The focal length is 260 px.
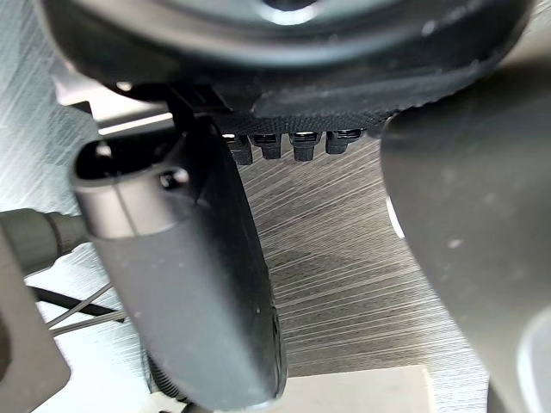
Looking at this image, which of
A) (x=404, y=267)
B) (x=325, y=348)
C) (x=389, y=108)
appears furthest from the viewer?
(x=325, y=348)

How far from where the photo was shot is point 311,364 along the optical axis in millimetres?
869

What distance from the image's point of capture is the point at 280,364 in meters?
0.101

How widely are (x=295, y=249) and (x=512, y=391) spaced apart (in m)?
0.740

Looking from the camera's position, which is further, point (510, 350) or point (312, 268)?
point (312, 268)

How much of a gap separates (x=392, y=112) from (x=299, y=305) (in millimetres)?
833

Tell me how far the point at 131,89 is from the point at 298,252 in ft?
2.510

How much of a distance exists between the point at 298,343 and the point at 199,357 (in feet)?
2.949

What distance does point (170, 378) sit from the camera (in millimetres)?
74

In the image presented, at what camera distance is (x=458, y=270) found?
72 millimetres

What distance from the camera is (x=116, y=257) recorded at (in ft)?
0.183

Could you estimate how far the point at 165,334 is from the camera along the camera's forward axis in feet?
0.217

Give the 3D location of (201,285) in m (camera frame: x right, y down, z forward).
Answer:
(-0.019, 0.018, 0.062)

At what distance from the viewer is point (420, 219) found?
79 millimetres

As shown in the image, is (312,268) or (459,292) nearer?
(459,292)

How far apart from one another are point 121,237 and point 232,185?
2.8 centimetres

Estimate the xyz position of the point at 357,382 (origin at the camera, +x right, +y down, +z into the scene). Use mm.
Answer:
(221, 493, 760)

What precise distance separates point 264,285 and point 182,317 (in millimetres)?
28

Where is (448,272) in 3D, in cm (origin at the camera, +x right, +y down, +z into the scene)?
(4.6, 1.7, 7.3)

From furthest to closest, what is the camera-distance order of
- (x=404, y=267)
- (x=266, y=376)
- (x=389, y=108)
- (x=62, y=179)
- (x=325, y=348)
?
(x=62, y=179) → (x=325, y=348) → (x=404, y=267) → (x=266, y=376) → (x=389, y=108)

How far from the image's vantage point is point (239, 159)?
0.131m

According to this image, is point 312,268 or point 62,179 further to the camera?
point 62,179

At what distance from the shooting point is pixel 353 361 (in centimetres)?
81.0
